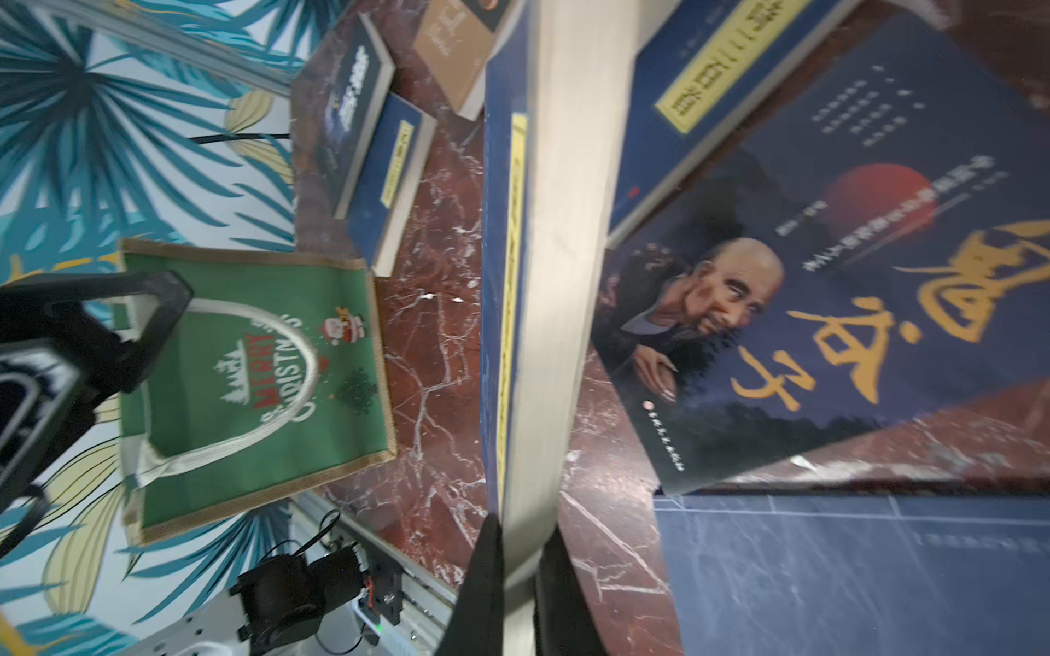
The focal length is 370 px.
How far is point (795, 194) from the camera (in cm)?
18.5
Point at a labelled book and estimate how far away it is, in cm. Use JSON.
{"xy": [362, 76], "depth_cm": 46.6}
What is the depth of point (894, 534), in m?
0.172
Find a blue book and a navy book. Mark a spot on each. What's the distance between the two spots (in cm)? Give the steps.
Blue book: pixel (395, 160), depth ~ 43.5 cm
Navy book: pixel (829, 297), depth ~ 17.9 cm
Gap across the image ~ 33.8 cm
Depth gap = 43.5 - 17.9 = 25.6 cm
Straight-line distance = sqrt(gap across the image**2 + depth gap**2) = sqrt(33.8**2 + 25.6**2) = 42.4 cm
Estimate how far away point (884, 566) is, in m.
0.174
